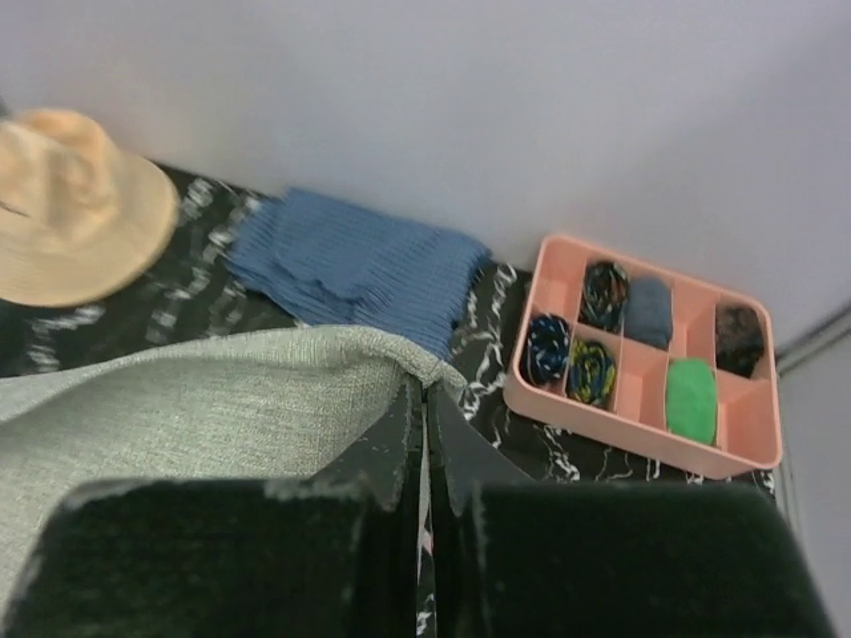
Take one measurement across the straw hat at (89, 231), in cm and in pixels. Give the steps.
Actual size ≈ 23.4 cm
Endpoints: (89, 118), (89, 301)
Size in pixels = 301 − 118 = 183 px
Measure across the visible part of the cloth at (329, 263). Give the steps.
Actual size ≈ 30.6 cm
Endpoints: (237, 238), (464, 300)
Size in pixels = √((464 − 237)² + (300 − 238)²) = 235 px
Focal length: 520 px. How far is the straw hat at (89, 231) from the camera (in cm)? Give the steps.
Depth = focal length × actual size ÷ size in pixels = 520 × 23.4 ÷ 183 = 66.5 cm
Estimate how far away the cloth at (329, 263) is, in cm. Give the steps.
Depth = focal length × actual size ÷ size in pixels = 520 × 30.6 ÷ 235 = 67.7 cm
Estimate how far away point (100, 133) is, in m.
0.651
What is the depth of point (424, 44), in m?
0.515
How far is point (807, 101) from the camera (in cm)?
46.9
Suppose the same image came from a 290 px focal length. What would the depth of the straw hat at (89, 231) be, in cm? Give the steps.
Depth = focal length × actual size ÷ size in pixels = 290 × 23.4 ÷ 183 = 37.1 cm
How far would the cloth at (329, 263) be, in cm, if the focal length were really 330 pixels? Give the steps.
Depth = focal length × actual size ÷ size in pixels = 330 × 30.6 ÷ 235 = 43.0 cm
